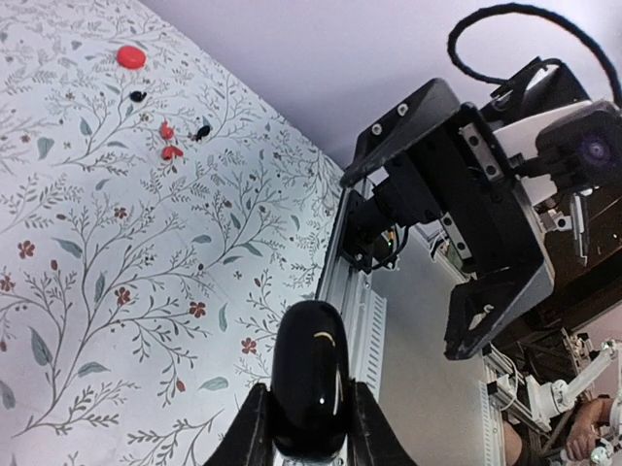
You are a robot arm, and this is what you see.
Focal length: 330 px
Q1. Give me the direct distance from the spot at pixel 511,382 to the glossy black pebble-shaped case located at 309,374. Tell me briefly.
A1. About 35.7 inches apart.

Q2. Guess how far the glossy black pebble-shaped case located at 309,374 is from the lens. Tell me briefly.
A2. 3.2 inches, roughly.

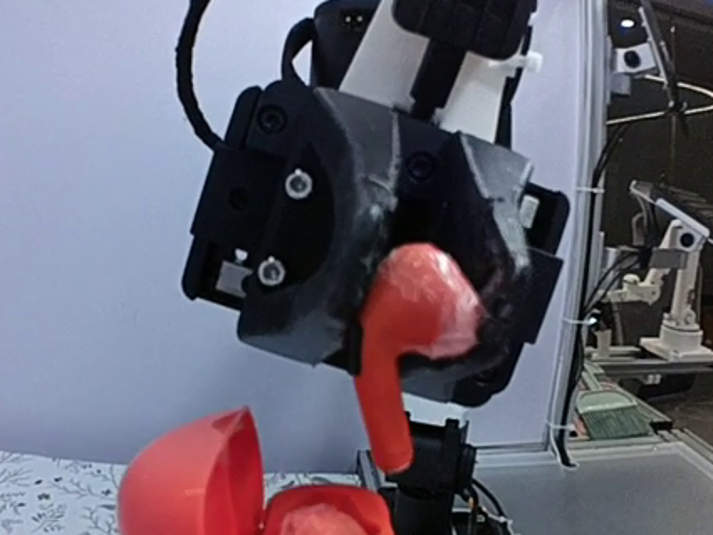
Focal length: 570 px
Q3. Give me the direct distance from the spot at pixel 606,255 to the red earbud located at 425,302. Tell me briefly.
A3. About 29.7 inches apart.

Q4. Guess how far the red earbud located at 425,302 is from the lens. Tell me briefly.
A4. 2.8 inches, roughly.

